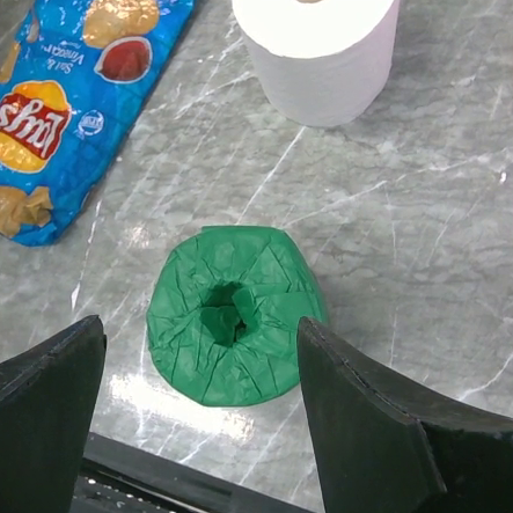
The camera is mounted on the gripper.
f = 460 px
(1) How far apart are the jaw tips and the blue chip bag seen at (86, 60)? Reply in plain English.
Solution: The blue chip bag seen at (86, 60) lies roughly 39.1 cm from the fingertips.
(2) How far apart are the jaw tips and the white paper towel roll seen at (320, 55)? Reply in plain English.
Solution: The white paper towel roll seen at (320, 55) lies roughly 22.5 cm from the fingertips.
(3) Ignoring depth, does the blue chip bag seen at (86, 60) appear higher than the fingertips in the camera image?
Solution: Yes.
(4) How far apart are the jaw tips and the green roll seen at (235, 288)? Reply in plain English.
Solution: The green roll seen at (235, 288) lies roughly 13.3 cm from the fingertips.
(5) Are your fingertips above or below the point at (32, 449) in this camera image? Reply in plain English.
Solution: In the camera image, the fingertips are above the point at (32, 449).
